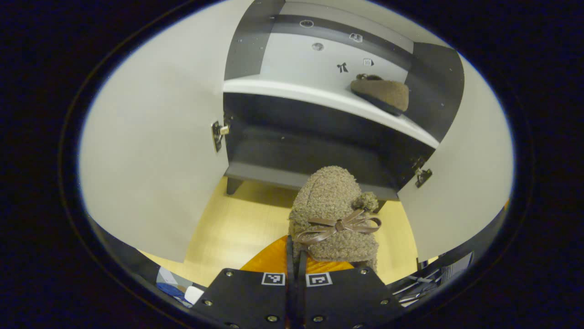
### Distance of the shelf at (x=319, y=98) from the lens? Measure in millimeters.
Around 184 mm.

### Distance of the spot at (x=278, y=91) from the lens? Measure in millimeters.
Around 182 mm.

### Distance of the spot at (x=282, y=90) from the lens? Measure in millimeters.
Around 181 mm.

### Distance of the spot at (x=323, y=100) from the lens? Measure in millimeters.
Around 185 mm.

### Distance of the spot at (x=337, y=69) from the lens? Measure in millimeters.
Around 324 mm.

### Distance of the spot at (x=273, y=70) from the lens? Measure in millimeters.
Around 331 mm.

